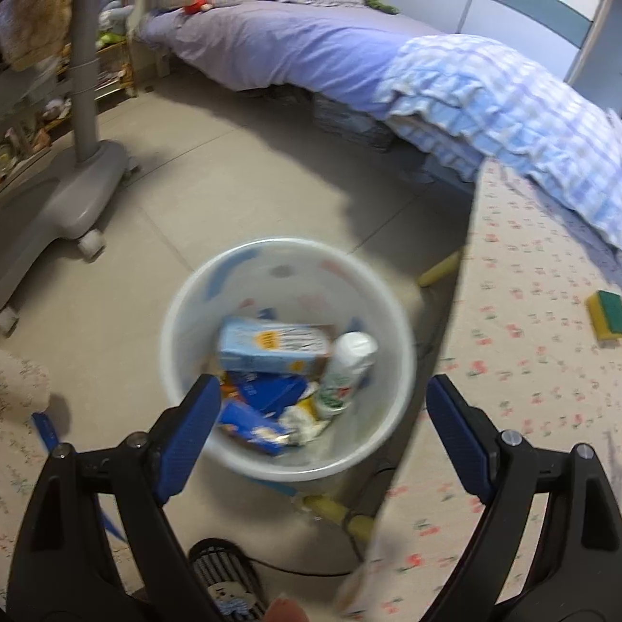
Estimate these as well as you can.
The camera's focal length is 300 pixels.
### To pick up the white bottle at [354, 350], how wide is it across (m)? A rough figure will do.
0.03 m

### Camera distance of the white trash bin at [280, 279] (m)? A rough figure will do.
0.28 m

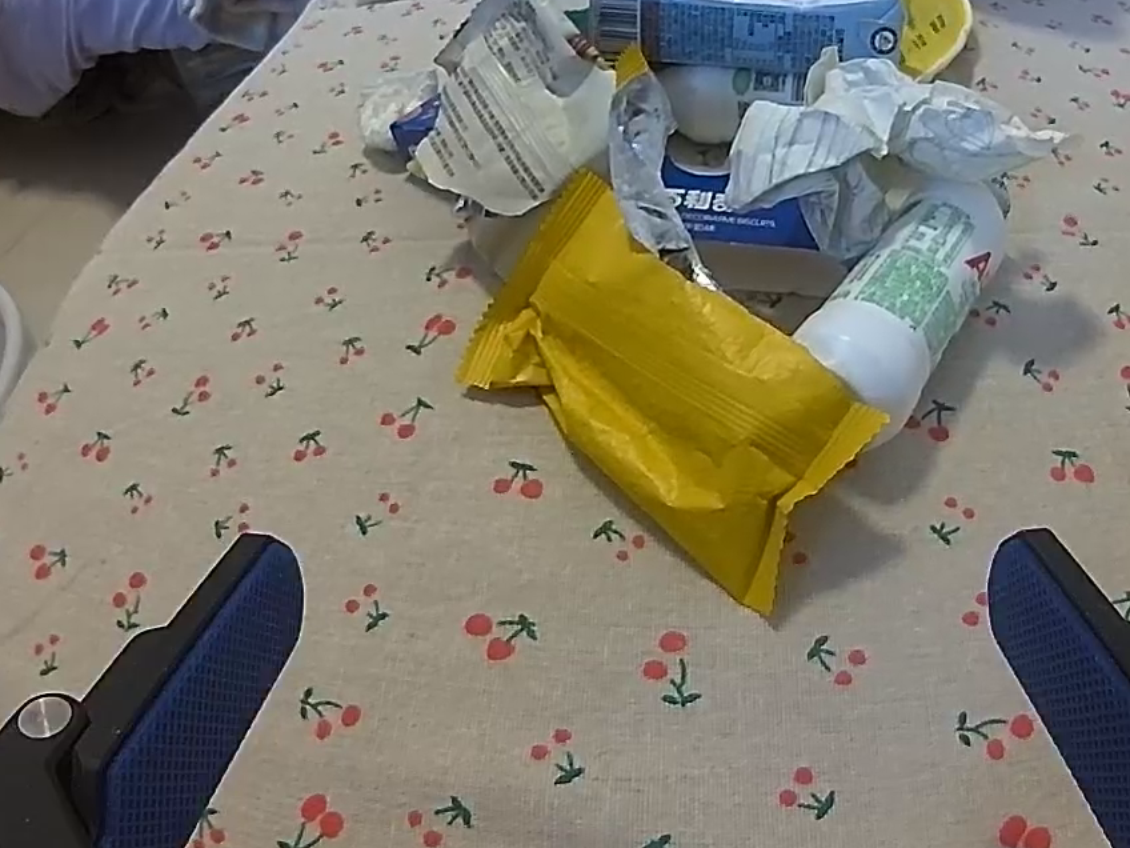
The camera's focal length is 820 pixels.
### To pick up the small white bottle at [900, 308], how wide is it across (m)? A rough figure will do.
0.03 m

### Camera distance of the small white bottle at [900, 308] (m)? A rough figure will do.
0.20 m

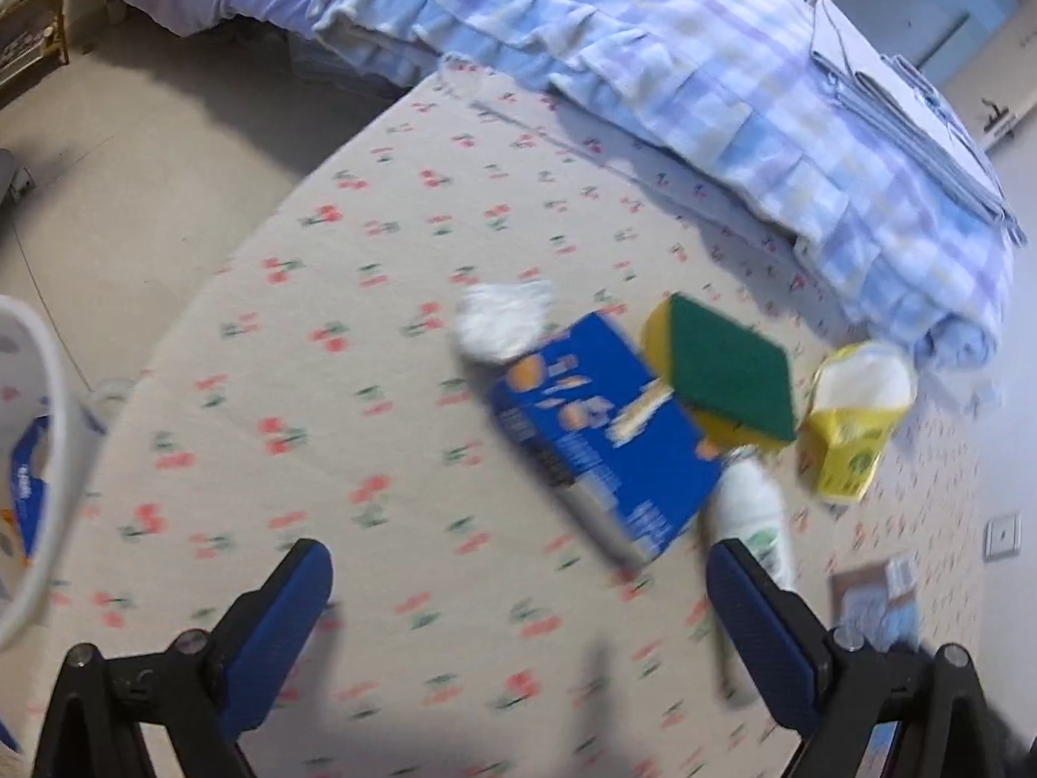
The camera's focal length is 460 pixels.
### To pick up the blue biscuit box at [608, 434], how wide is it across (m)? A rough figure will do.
0.06 m

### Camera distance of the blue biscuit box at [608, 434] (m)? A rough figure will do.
0.17 m

